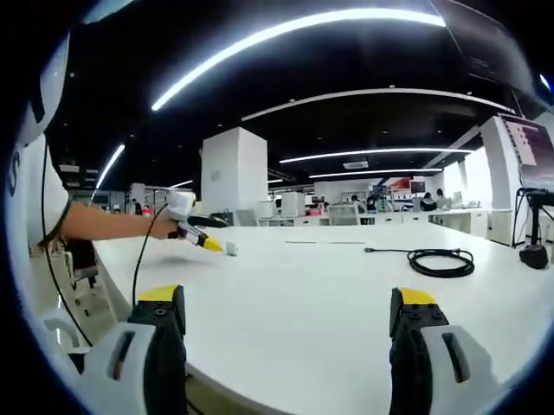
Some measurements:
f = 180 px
Q: Going by depth from the camera, is the surface at column 354, row 168 the nearer one relative to the surface at column 236, row 194?
A: No.
Q: Is the distance from the camera to the surface at column 175, row 122 greater than the distance to the surface at column 196, row 103?
A: Yes.
Q: In terms of depth, which comes first from the camera: the surface at column 182, row 100 or the surface at column 389, row 187?
A: The surface at column 182, row 100.
Q: Checking: how far is the surface at column 433, row 182 from my camera right now (centimeters)? Roughly is fine.
A: 502 cm.
Q: From the surface at column 236, row 194, how far is the surface at column 196, row 103 (centimeters)? Roughly is fine.
A: 182 cm.
